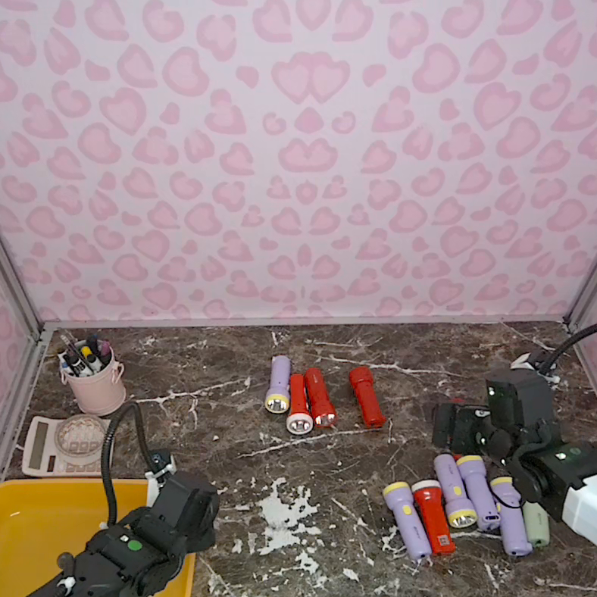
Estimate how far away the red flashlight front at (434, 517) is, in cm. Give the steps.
Edges: (423, 479), (446, 555)
Actual size ≈ 12.0 cm
Size in the image = √((446 − 423)² + (555 − 479)²) = 79 px
Focal length ≈ 570 px
Depth = focal length × actual size ÷ size in the image = 570 × 12.0 ÷ 79 = 86.6 cm
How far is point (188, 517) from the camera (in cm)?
66.7
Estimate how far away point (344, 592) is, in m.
0.865
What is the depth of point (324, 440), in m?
1.042
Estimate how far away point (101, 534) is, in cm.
61.4
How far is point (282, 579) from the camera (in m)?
0.882
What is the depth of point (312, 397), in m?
1.071
